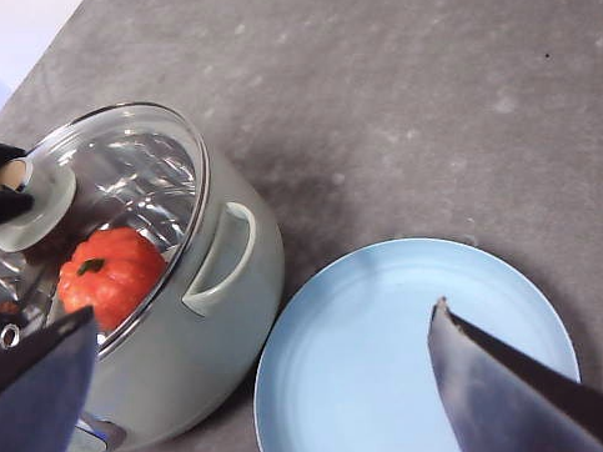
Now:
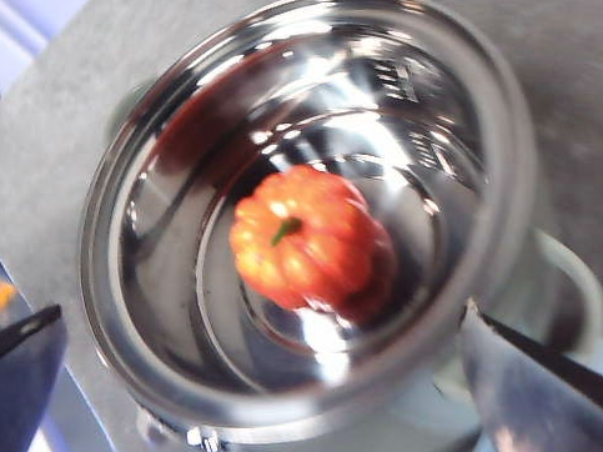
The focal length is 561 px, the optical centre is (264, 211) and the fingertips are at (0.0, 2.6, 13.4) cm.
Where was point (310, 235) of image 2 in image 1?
[110, 266]
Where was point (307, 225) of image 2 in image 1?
[107, 262]
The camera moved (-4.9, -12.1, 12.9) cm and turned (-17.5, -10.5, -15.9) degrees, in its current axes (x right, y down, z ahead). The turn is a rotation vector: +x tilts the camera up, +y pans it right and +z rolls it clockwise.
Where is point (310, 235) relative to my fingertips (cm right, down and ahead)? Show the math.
Same point in image 1: (110, 266)
Lens distortion: small
Corrected for the turn = (110, 266) rotated by (17.5, 10.5, 15.9) degrees = (228, 65)
Shift in y = 65 - 235 = -170 px
Pixels from centre = 65 - 211 = -146 px
Depth = (focal length * move down - pixels from centre * move ahead) / shift = (561 * (-12.1) - (-146) * 12.9) / (-170) = (-6788.1 - (-1883.4)) / (-170) = -4904.7 / (-170) = 28.9 cm
Right of the camera = (x - centre x) * depth / focal length = (310 - 264) * 28.9 / 561 = 2.4 cm
Down from the camera = (y - centre y) * depth / focal length = (235 - 211) * 28.9 / 561 = 1.2 cm
Offset = (right, down, depth) - fingertips = (2.4, 1.2, 28.9) - (0.0, 2.6, 13.4) = (2.4, -1.4, 15.5) cm
Would the fingertips close on that exact spot? no
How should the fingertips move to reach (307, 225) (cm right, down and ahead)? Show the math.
Same point in image 1: (107, 262)
Lens distortion: small
Corrected for the turn = (107, 262) rotated by (17.5, 10.5, 15.9) degrees = (226, 60)
Shift in y = 60 - 225 = -165 px
Pixels from centre = 60 - 211 = -151 px
Depth = (focal length * move down - pixels from centre * move ahead) / shift = (561 * (-12.1) - (-151) * 12.9) / (-165) = (-6788.1 - (-1947.9)) / (-165) = -4840.2 / (-165) = 29.3 cm
Right of the camera = (x - centre x) * depth / focal length = (307 - 264) * 29.3 / 561 = 2.2 cm
Down from the camera = (y - centre y) * depth / focal length = (225 - 211) * 29.3 / 561 = 0.7 cm
Offset = (right, down, depth) - fingertips = (2.2, 0.7, 29.3) - (0.0, 2.6, 13.4) = (2.2, -1.9, 15.9) cm
Would the fingertips close on that exact spot? no
